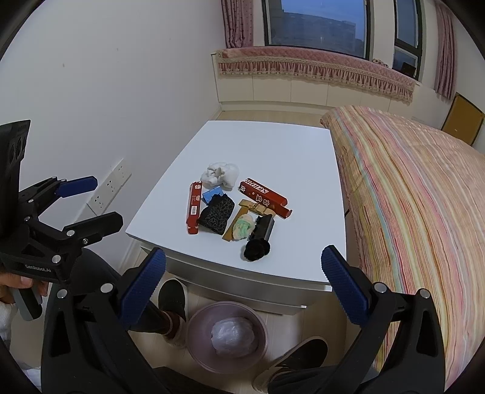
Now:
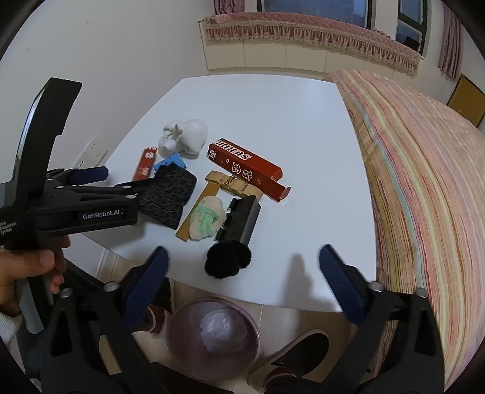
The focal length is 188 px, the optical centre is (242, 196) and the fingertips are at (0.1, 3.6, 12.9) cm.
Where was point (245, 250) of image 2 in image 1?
[267, 244]
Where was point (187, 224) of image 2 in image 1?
[231, 231]
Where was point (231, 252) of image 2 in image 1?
[260, 244]
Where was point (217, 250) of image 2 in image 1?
[251, 243]
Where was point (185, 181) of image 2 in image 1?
[231, 206]
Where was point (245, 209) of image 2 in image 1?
[266, 222]
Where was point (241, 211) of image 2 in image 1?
[263, 223]
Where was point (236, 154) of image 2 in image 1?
[259, 189]
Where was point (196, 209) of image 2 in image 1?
[237, 222]
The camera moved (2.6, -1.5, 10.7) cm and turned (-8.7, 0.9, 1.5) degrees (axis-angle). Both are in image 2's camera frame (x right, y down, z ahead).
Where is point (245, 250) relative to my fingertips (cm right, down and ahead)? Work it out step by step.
Match in image 1: (267, 244)
Lens distortion: small
Without the rotation = (267, 244) rotated by (8.7, -0.9, -1.5) degrees = (264, 214)
Disparity in y = 214 - 250 = -36 px
Pixels from centre = 214 - 196 = 18 px
Depth = (focal length * move down - pixels from centre * move ahead) / disparity = (188 * (-1.5) - 18 * 10.7) / (-36) = (-282 - 192.6) / (-36) = -474.6 / (-36) = 13.2 cm
Right of the camera = (x - centre x) * depth / focal length = (245 - 242) * 13.2 / 188 = 0.2 cm
Down from the camera = (y - centre y) * depth / focal length = (250 - 196) * 13.2 / 188 = 3.8 cm
Offset = (right, down, depth) - fingertips = (0.2, 3.8, 13.2) - (0.1, 3.6, 12.9) = (0.1, 0.2, 0.3) cm
If I closed now, would that point be between the fingertips? yes
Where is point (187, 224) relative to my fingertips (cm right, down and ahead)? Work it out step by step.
Match in image 1: (231, 231)
Lens distortion: small
Without the rotation = (231, 231) rotated by (8.7, -0.9, -1.5) degrees = (229, 202)
Disparity in x = 229 - 187 = 42 px
Pixels from centre = 229 - 242 = -13 px
Depth = (focal length * move right - pixels from centre * move ahead) / disparity = (188 * 2.6 - (-13) * 10.7) / 42 = (488.8 - (-139.1)) / 42 = 627.9 / 42 = 14.9 cm
Right of the camera ≈ -4.6 cm
Down from the camera ≈ 2.3 cm
Offset = (right, down, depth) - fingertips = (-4.6, 2.3, 14.9) - (0.1, 3.6, 12.9) = (-4.7, -1.3, 2.0) cm
If I closed now, would that point be between the fingertips? no
